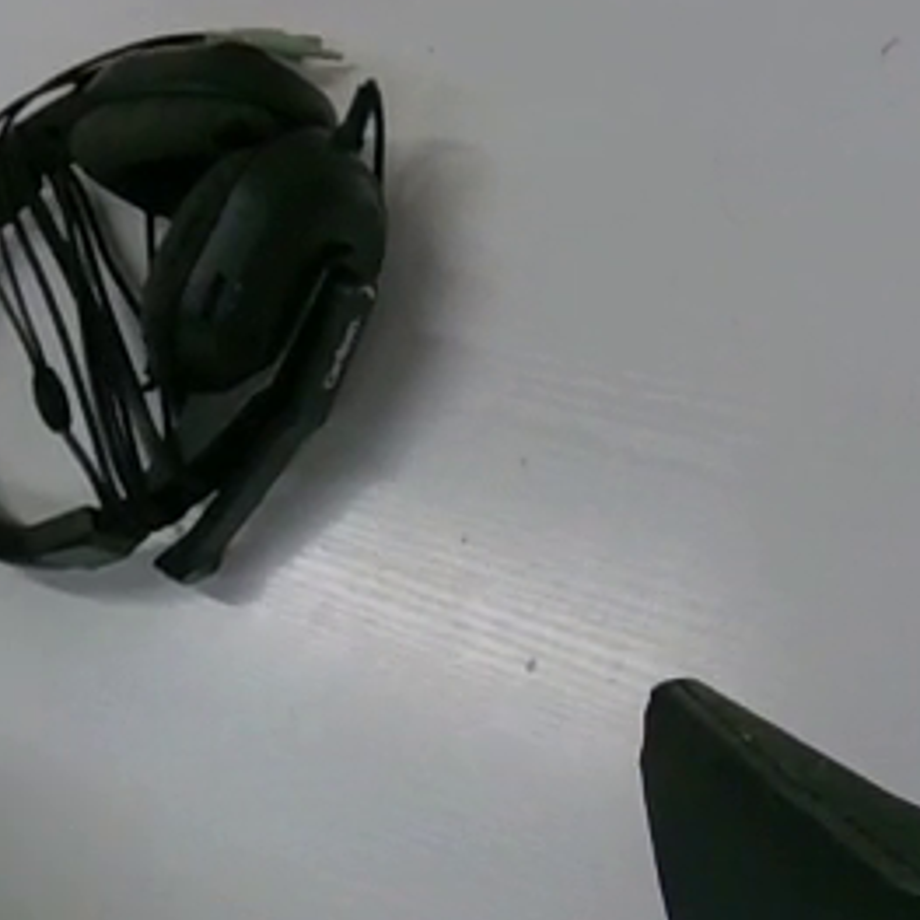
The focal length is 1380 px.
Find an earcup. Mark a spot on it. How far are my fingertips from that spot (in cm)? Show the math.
Where the fingertips would meet: at (242, 705), depth ~ 14.9 cm
Earcup: at (162, 117), depth ~ 41.5 cm
Ahead = object depth - fingertip depth = 41.5 - 14.9 = 26.6 cm
Right of the fingertips ~ -3.5 cm
Down from the fingertips ~ -14.4 cm
Straight-line distance = sqrt(ahead**2 + right**2 + down**2) = sqrt(26.6**2 + (-3.5)**2 + (-14.4)**2) = 30.4 cm
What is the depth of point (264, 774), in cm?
42.9
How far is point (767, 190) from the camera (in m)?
0.406
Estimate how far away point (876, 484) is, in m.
0.375
